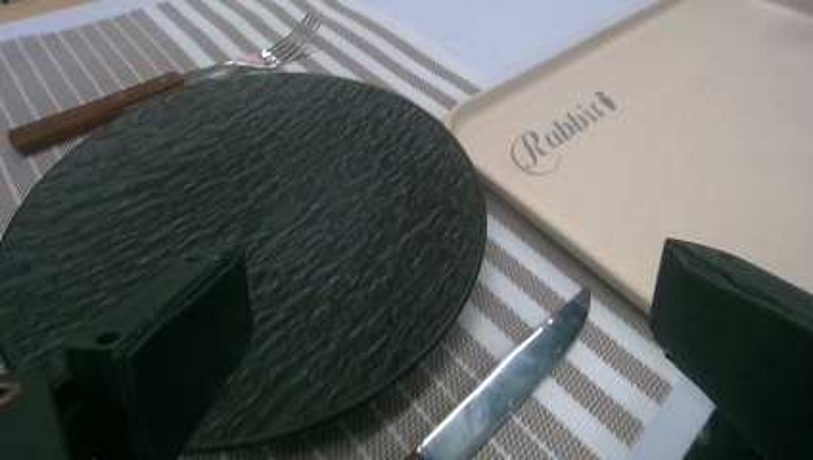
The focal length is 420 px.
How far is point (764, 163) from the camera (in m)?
0.248
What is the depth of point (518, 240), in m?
0.211
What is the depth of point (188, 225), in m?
0.198
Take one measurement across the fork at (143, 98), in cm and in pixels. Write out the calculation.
Actual span: about 20.5 cm
Edges: (16, 148), (313, 33)
Apparent span = sqrt((313 - 16)^2 + (148 - 33)^2) = 318 px
